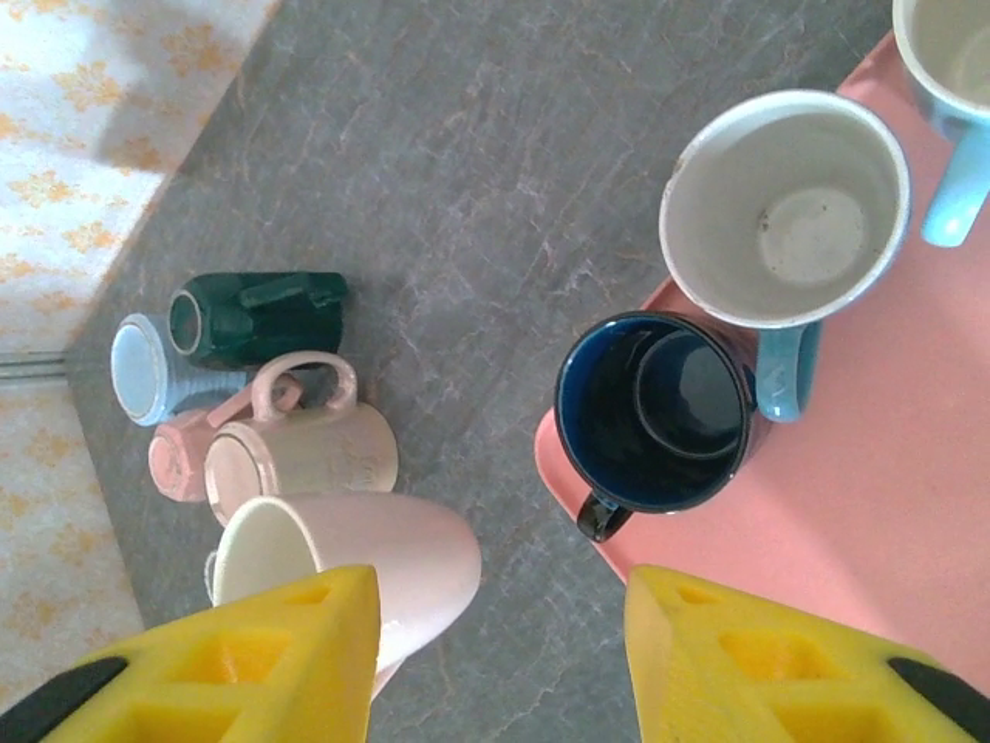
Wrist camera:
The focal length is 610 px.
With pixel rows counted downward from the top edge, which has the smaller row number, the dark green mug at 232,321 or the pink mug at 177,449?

the dark green mug

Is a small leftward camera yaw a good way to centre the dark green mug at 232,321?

yes

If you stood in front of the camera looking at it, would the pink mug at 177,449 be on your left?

no

